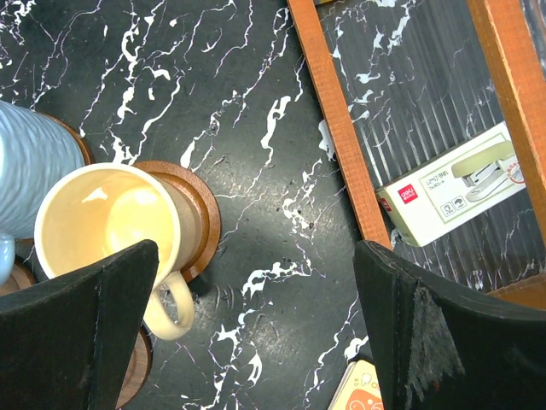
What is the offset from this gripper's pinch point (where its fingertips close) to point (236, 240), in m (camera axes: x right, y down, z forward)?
(-0.024, 0.012, 0.146)

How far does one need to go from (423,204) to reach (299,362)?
0.17 m

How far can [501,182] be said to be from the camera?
0.26 m

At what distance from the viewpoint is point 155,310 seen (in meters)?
0.20

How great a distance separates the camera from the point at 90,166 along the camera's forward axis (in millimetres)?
187

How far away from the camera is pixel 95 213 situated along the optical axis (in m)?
0.23

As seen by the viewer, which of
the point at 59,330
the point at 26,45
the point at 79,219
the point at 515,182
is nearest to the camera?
the point at 59,330

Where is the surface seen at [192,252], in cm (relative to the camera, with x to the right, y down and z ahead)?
(-6.2, 3.4, 25.5)

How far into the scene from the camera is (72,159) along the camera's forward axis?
255mm

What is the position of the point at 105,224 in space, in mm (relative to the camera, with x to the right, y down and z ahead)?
(-122, 12, 243)

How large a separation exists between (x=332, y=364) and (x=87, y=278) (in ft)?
0.85

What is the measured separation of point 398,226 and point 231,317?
0.535 ft

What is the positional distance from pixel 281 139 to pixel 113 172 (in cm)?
15.2

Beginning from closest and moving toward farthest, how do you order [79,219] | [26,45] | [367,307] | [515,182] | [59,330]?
1. [59,330]
2. [367,307]
3. [79,219]
4. [515,182]
5. [26,45]

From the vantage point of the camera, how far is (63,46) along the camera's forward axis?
0.953 feet

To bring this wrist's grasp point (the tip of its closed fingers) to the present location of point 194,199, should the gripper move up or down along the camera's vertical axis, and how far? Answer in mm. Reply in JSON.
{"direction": "up", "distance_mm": 24}

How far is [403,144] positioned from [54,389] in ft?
1.00

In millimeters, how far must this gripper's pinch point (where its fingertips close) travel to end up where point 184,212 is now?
84

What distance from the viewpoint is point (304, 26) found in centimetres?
28.3

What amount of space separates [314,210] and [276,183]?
0.136 feet

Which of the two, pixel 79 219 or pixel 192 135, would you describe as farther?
pixel 192 135

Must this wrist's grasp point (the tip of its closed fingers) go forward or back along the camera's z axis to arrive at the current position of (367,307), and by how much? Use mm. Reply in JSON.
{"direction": "back", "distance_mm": 19}

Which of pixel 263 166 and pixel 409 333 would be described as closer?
pixel 409 333

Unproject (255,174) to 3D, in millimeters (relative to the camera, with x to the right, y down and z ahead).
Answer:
(-16, -30, 299)

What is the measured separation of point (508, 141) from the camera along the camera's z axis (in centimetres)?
26.4

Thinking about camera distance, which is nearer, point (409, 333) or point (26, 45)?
point (409, 333)

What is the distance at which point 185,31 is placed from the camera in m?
0.30
